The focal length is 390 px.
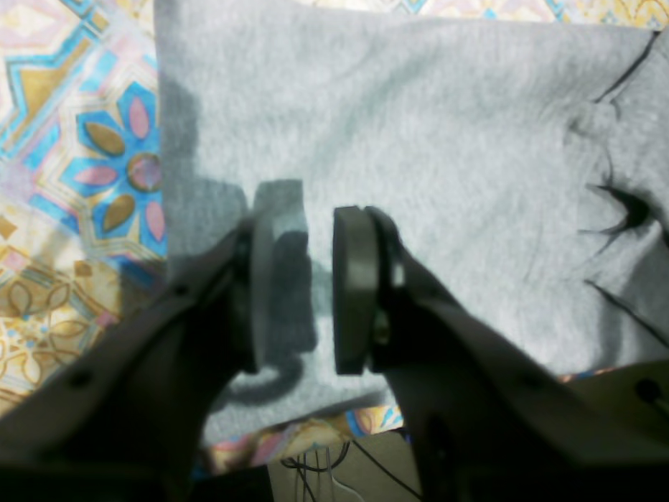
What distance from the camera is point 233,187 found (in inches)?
6.50

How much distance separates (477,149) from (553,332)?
10.3 cm

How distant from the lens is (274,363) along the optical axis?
16.8 centimetres

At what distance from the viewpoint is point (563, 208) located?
201 millimetres

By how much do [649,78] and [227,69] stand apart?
21.5cm

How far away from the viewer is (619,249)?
21.3cm

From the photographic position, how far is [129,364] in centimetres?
6.3

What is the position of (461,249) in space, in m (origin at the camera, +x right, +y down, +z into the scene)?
(0.060, -0.001, 0.188)

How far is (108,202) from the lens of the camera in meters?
0.156

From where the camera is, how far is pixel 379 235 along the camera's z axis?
9.6 cm

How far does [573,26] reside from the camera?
0.621ft

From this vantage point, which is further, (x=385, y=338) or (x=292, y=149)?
(x=292, y=149)

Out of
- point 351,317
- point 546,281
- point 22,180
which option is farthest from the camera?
point 546,281

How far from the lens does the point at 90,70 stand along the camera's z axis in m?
0.151

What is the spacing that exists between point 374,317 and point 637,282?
0.200 meters

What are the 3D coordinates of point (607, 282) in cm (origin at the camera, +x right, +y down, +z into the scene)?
(14.6, 1.7, 21.4)

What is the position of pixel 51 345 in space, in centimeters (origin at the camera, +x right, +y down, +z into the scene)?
(-11.7, 3.9, 15.4)

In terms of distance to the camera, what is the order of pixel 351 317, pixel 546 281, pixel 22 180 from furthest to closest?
pixel 546 281, pixel 22 180, pixel 351 317

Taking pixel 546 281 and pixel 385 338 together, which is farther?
pixel 546 281

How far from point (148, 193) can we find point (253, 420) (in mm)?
107

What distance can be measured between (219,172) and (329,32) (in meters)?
0.075

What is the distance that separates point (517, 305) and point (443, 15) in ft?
0.482

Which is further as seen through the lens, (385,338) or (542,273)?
(542,273)
